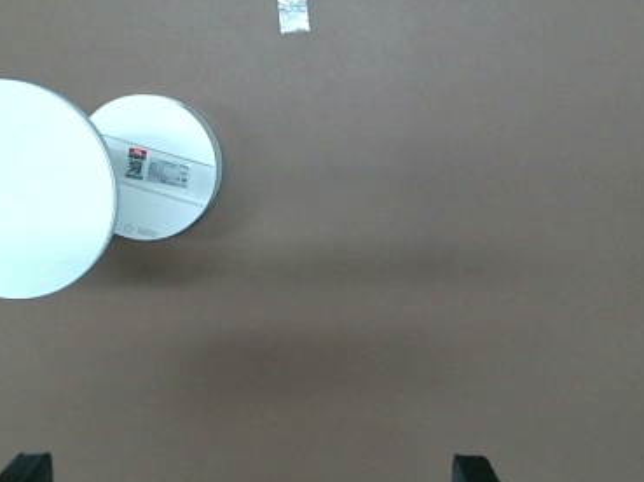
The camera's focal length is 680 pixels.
The estimated depth of the point at (472, 215) from the camera is 58.1 cm.
The camera sees the point at (634, 151) at a depth of 57.3 cm.
The point at (58, 112) has a depth from the camera of 34.1 cm.
The camera is separated from the point at (416, 154) by 57.1 cm.
The photo places the point at (541, 336) at a depth of 60.0 cm.
The range from the camera to the point at (639, 56) is 55.9 cm.
The straight-line distance between the point at (639, 56) and the point at (634, 151) is 7.8 cm.
